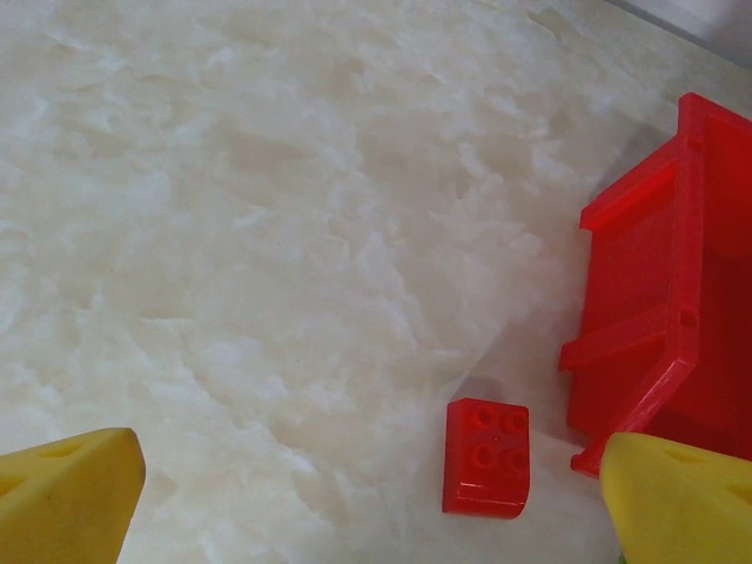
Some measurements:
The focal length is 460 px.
what correction lines the end effector up with the small red lego near (487, 457)? horizontal and vertical
[a] right: 5 cm, up: 8 cm [b] right: 5 cm, down: 8 cm [c] left: 5 cm, down: 8 cm [d] left: 5 cm, up: 8 cm
-> [b]
camera to the small red lego near (487, 457) distance pls
[a] 19 cm [b] 30 cm
-> [a]
